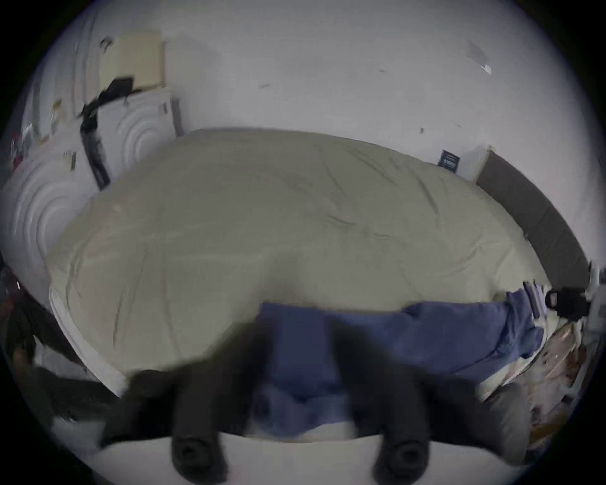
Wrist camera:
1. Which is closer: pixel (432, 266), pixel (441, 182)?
Pixel (432, 266)
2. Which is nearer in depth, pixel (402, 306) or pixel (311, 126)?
Pixel (402, 306)
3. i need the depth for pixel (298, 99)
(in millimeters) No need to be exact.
About 804 millimeters
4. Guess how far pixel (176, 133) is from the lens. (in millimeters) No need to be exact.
About 828 millimeters
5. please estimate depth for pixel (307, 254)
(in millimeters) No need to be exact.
About 262 millimeters
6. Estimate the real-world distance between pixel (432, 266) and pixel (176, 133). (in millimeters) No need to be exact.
About 1421 millimeters
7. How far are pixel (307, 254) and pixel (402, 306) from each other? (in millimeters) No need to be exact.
About 157 millimeters
